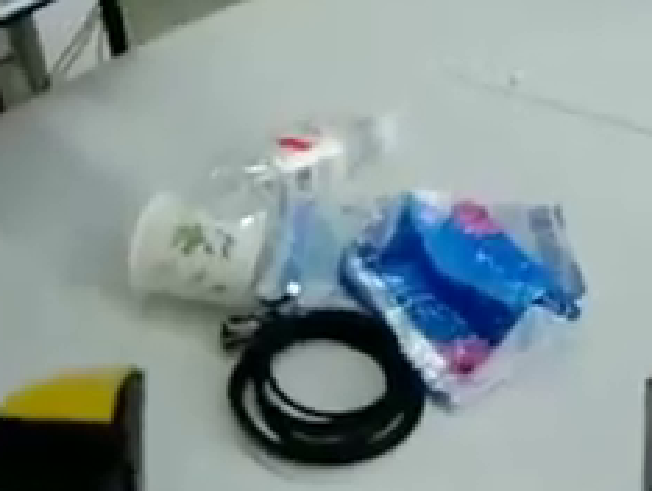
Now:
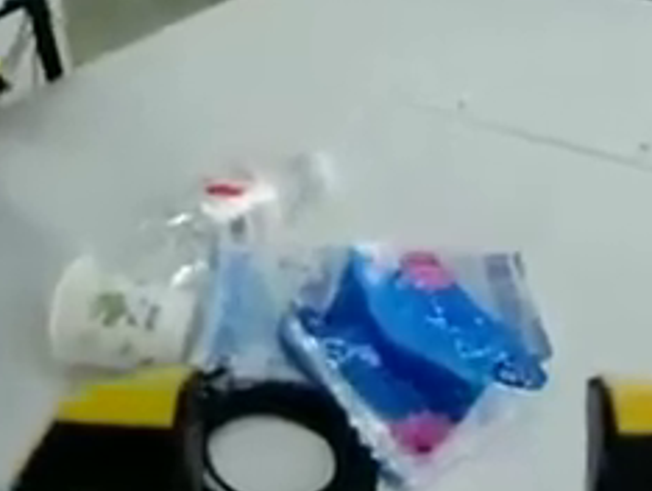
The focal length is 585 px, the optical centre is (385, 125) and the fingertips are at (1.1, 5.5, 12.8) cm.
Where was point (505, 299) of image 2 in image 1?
[546, 246]
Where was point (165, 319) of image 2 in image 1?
[238, 250]
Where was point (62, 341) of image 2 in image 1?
[141, 271]
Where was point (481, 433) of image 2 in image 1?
[520, 357]
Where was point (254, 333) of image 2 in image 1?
[317, 269]
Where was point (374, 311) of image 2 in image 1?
[429, 249]
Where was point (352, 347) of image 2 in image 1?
[407, 281]
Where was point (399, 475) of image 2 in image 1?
[445, 393]
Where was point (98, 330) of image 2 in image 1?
[177, 259]
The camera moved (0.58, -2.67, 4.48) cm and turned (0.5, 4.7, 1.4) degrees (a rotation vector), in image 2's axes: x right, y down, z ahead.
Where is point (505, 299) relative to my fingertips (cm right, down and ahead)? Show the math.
Match in image 1: (546, 246)
Lens distortion: too large to triangulate
Depth ≈ 35.9 cm
Right of the camera ≈ 7.8 cm
Down from the camera ≈ 11.2 cm
From the fingertips = (right, down, depth) - fingertips = (7.8, 11.2, 35.9) - (1.1, 5.5, 12.8) = (6.7, 5.7, 23.1) cm
Between the fingers? no
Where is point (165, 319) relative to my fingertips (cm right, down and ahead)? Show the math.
Match in image 1: (238, 250)
Lens distortion: too large to triangulate
Depth ≈ 30.2 cm
Right of the camera ≈ -12.4 cm
Down from the camera ≈ 11.0 cm
From the fingertips = (right, down, depth) - fingertips = (-12.4, 11.0, 30.2) - (1.1, 5.5, 12.8) = (-13.5, 5.5, 17.4) cm
Between the fingers? no
